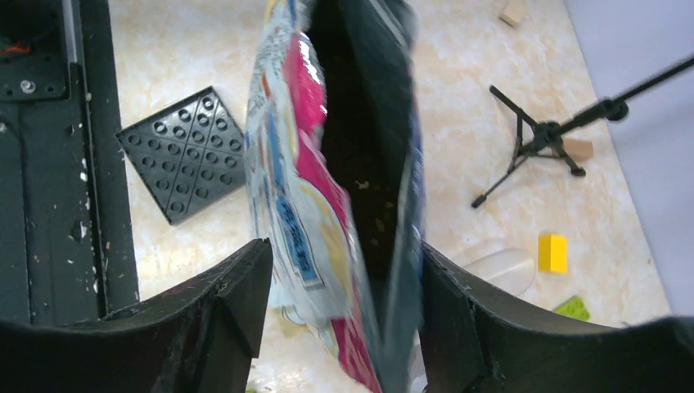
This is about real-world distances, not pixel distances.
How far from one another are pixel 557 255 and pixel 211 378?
500mm

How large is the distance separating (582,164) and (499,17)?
0.268 m

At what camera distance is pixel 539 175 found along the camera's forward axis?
1.716 ft

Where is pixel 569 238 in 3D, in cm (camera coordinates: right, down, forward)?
(32.3, 5.8, 51.1)

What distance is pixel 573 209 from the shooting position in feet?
1.713

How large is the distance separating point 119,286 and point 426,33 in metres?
0.533

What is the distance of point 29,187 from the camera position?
0.389 meters

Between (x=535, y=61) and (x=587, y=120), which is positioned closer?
(x=587, y=120)

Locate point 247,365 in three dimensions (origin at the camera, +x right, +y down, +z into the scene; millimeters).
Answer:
(-35, 58, 122)

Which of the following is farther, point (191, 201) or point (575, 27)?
point (575, 27)

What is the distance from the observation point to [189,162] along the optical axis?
0.424 m

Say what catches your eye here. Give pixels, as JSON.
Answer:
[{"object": "bag", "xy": [304, 163]}]

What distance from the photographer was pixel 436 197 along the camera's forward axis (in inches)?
19.07

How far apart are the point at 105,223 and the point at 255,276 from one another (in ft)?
1.211

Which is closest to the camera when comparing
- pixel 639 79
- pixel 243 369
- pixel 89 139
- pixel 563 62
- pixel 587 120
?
pixel 243 369

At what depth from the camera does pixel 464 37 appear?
1.797ft

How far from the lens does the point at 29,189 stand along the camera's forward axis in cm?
38.9

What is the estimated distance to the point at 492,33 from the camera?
560 mm
